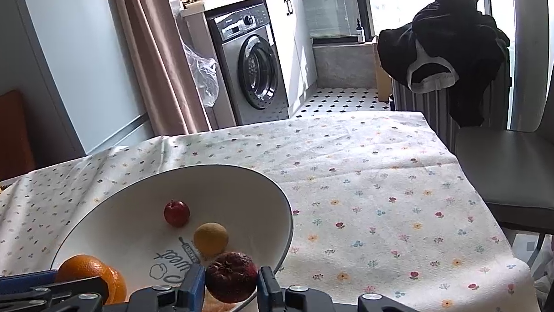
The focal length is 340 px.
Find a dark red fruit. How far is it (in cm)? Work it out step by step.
Pixel: (232, 272)
Edge pixels: (231, 252), (231, 303)
Apparent size = 303 - 252 = 51 px
True size ≈ 2.2 cm
Depth = focal length × true size / apparent size = 340 × 2.2 / 51 = 14.7 cm
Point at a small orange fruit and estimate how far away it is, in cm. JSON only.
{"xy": [80, 266], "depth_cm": 19.6}
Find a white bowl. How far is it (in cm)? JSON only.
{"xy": [128, 233], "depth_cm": 32.4}
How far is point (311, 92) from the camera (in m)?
2.631
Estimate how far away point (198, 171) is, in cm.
34.0
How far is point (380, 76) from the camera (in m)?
2.130
